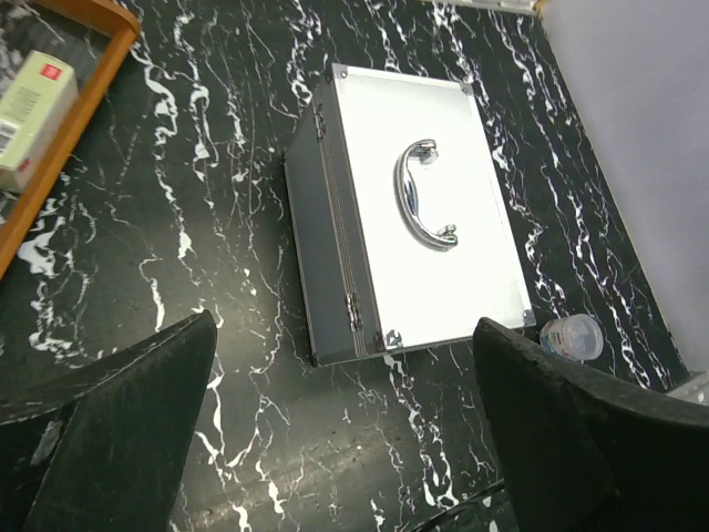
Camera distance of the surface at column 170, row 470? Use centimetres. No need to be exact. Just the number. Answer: 11
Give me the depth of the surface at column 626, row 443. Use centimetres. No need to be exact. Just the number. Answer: 7
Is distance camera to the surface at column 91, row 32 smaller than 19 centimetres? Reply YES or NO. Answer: NO
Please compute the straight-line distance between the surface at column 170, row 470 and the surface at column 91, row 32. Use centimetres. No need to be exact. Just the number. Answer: 51
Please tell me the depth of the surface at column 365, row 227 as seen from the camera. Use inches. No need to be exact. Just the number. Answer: 13
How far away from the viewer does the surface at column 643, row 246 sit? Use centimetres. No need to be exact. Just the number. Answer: 75
